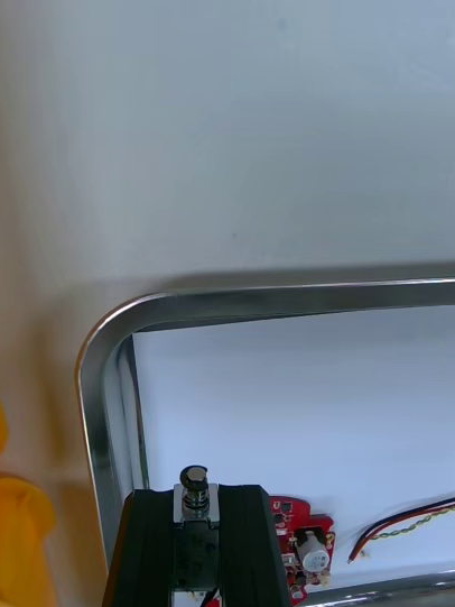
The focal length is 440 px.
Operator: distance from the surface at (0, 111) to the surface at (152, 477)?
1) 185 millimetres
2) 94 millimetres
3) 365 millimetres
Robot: 1
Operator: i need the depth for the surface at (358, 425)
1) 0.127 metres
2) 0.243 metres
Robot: 2
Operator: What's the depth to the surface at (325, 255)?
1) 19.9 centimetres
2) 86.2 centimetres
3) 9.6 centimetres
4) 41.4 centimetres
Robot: 1
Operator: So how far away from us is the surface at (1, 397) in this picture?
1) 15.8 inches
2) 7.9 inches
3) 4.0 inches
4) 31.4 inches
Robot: 2
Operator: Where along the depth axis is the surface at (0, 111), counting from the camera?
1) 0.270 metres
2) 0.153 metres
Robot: 2
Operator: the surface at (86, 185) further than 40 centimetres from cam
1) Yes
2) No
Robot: 2
